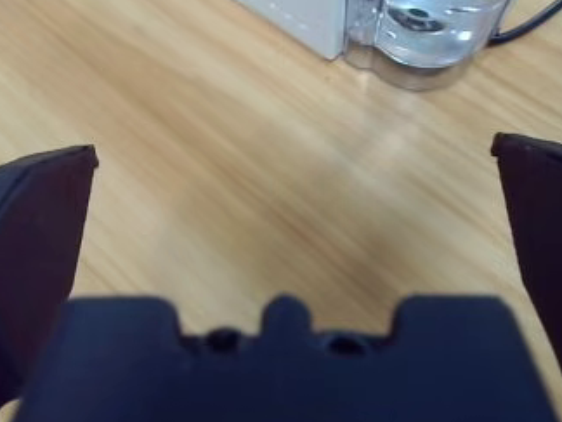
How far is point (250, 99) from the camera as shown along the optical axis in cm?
30.4

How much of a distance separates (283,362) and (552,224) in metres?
0.07

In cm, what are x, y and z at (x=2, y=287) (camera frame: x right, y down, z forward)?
(-4.4, 1.2, 8.2)

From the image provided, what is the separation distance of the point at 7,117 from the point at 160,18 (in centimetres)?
11.2

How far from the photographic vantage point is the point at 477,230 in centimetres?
27.1

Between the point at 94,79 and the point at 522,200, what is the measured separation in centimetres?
27.9

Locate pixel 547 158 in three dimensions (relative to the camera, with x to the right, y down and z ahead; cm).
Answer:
(5.1, -1.0, 9.8)

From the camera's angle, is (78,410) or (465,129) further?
(465,129)

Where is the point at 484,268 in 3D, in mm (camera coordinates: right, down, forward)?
(104, 29, 265)

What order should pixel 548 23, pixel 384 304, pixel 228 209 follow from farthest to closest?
pixel 548 23, pixel 228 209, pixel 384 304

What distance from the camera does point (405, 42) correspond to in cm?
26.3

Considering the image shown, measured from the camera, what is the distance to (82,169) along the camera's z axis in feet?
0.37

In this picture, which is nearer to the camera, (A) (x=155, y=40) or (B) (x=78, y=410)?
(B) (x=78, y=410)

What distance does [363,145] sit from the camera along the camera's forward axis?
11.41 inches

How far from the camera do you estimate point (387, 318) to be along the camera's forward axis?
0.26m

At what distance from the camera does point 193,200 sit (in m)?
0.29

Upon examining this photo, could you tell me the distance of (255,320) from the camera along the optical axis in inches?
10.46

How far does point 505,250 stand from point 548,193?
0.18 meters

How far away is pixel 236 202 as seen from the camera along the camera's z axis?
285 mm

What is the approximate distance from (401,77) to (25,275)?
247 millimetres

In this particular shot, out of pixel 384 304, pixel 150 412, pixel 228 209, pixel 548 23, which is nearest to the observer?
pixel 150 412

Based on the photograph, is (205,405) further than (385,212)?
No

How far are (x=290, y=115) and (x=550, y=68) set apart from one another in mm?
155
